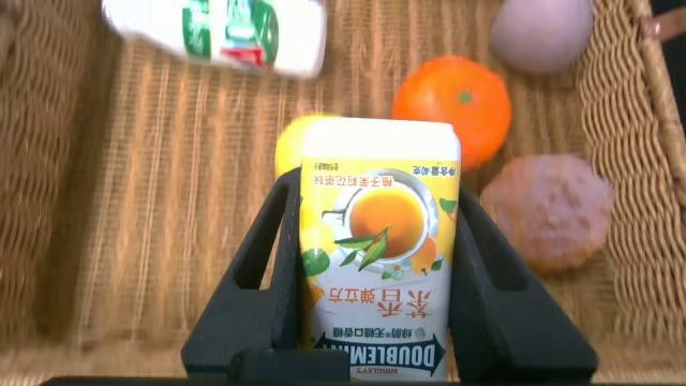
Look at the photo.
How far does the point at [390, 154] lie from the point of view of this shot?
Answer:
10 centimeters
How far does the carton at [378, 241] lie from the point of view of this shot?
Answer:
10 centimeters
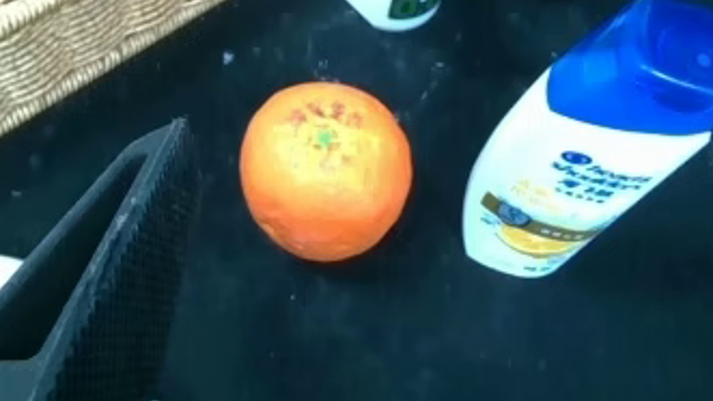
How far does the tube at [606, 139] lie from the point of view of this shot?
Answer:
21 centimeters
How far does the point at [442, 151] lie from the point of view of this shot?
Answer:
35 centimeters
